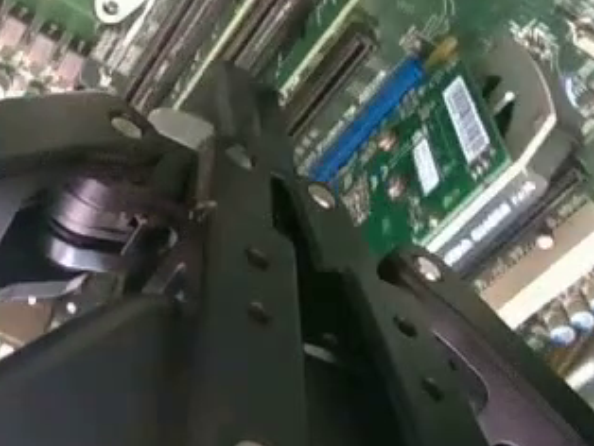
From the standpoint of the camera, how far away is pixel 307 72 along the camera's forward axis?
0.231m

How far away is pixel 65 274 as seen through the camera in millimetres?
109

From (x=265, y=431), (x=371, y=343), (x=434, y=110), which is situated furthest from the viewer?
(x=434, y=110)

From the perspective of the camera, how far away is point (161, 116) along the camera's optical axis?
13.9 centimetres

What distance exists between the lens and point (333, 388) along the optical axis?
0.314ft

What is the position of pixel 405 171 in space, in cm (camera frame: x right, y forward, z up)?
(2.8, 20.5, 1.4)

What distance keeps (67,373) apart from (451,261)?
0.128 metres

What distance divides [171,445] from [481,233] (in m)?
0.126

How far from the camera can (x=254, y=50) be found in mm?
225

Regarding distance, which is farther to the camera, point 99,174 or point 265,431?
point 99,174

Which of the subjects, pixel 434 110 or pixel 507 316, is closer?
pixel 434 110

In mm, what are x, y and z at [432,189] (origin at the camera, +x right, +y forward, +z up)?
(32, 189, 8)

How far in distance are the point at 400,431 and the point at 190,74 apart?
0.548 ft

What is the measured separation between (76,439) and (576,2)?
0.198 meters

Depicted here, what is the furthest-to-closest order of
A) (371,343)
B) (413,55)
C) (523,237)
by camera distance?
(523,237)
(413,55)
(371,343)

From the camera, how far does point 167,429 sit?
0.238ft

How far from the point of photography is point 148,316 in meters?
0.088

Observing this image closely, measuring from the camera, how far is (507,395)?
0.373 ft

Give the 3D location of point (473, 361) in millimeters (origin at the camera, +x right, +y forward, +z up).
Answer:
(25, 117, -20)

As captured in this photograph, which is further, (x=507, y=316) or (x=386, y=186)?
(x=507, y=316)

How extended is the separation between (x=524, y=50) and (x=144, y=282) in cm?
12.0

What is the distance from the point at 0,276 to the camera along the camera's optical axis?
102mm

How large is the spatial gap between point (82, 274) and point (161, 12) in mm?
129
